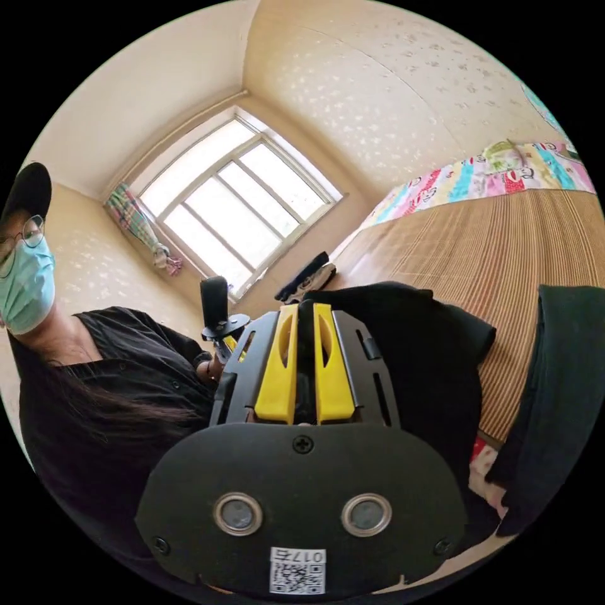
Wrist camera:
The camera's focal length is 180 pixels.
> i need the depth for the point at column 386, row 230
Roughly 0.95 m.
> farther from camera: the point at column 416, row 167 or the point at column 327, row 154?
The point at column 327, row 154.
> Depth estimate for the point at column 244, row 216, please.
Roughly 1.82 m.
